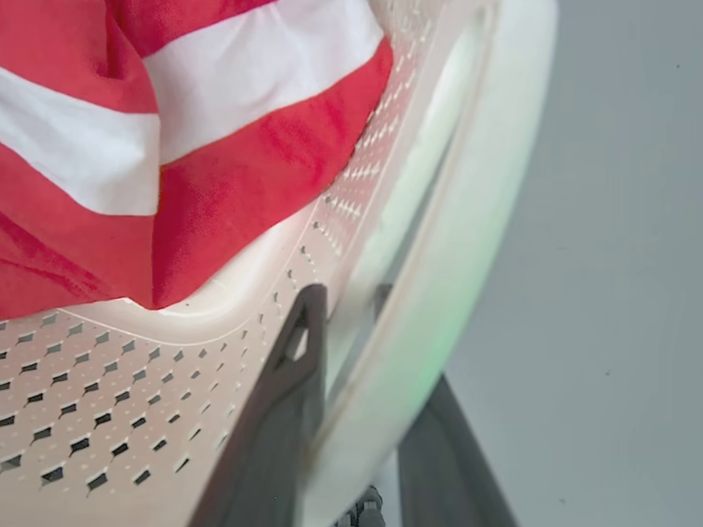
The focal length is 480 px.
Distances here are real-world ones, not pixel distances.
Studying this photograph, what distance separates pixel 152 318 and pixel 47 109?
0.111 metres

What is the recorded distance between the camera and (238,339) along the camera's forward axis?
0.231 metres

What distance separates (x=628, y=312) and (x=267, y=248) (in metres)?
0.288

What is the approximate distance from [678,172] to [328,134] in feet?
1.067

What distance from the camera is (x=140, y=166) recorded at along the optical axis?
176 millimetres

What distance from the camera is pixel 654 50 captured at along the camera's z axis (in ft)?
1.381

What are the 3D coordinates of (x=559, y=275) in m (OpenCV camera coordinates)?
(0.155, 0.009, 0.363)

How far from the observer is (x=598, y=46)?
1.357 feet

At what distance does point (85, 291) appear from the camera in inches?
8.59

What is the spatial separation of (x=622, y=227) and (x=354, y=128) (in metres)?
0.261

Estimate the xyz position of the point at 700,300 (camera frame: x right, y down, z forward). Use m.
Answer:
(0.270, 0.028, 0.374)

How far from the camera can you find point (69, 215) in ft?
0.572

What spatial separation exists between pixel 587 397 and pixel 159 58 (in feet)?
1.191

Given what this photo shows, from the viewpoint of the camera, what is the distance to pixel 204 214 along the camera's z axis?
0.720 ft

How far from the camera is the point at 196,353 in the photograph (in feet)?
0.762

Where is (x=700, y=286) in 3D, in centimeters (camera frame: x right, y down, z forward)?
(27.1, 1.8, 37.4)

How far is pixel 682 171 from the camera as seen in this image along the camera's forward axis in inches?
15.41
